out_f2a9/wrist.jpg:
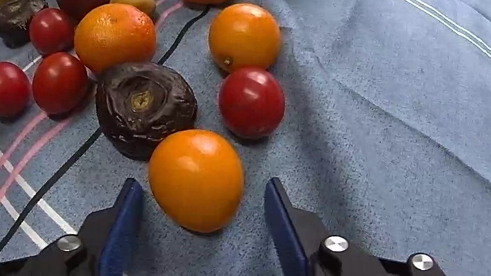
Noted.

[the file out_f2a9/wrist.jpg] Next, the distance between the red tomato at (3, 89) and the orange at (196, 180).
10.9cm
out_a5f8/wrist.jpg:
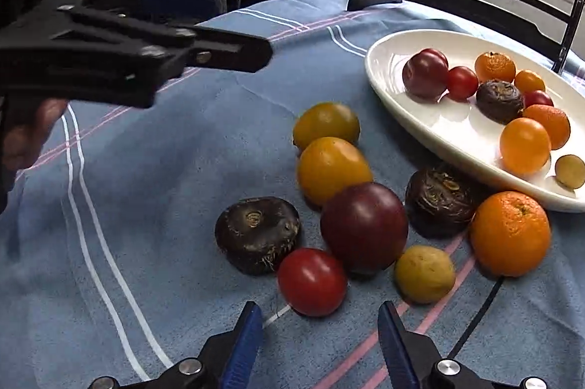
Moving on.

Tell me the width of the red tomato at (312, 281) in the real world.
3.1cm
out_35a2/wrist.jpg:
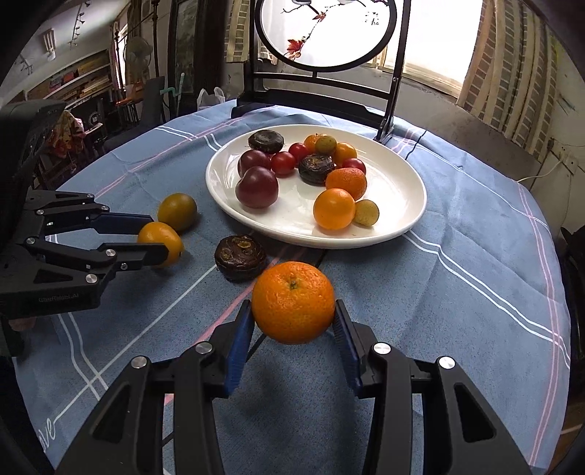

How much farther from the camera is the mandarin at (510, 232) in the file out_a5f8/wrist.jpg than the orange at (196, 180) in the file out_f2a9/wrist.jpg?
2.5cm
